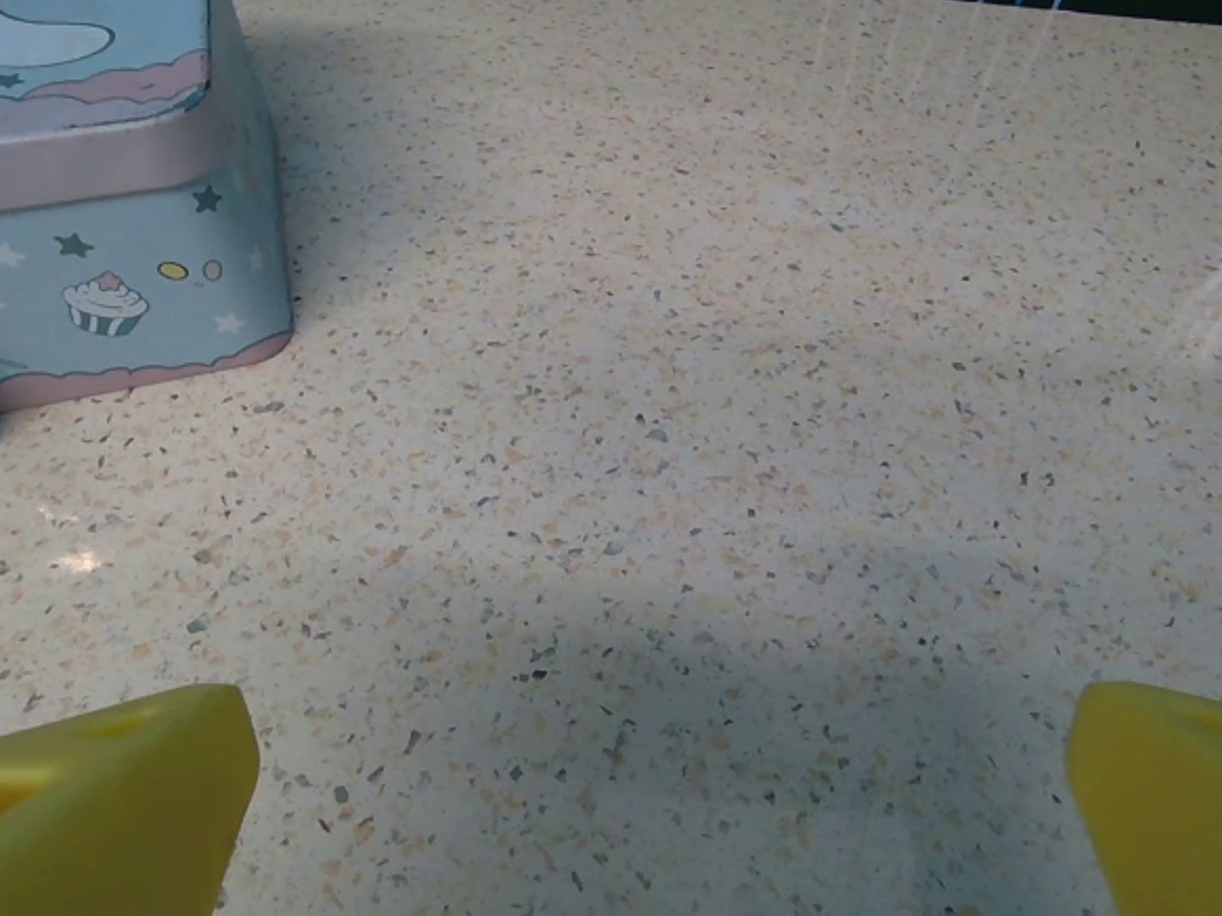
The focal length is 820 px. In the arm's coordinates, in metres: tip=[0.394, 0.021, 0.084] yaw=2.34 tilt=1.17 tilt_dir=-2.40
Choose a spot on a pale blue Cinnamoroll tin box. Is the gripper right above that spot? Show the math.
Pale blue Cinnamoroll tin box: pixel (128, 244)
Spot straight below the gripper: (633, 876)
Error right in the image ≈ -0.118 m
Error up in the image ≈ 0.117 m
Image right, in the arm's axes = (cos(yaw), sin(yaw)) = (cos(2.34), sin(2.34)) = (-0.696, 0.718)
Image up, in the arm's axes = (-sin(yaw), cos(yaw)) = (-0.718, -0.696)
Move = error right × image right + error up × image up = -0.118 × (-0.696, 0.718) + 0.117 × (-0.718, -0.696) = (-0.002, -0.166) m
Goal = tip + move = (0.394, 0.021) + (-0.002, -0.166) = (0.392, -0.145) m
Distance to move = √((-0.002)² + (-0.166)²) = 0.166 m
Lined up (within 0.02 m)? 0.166 ≥ 0.02, so no
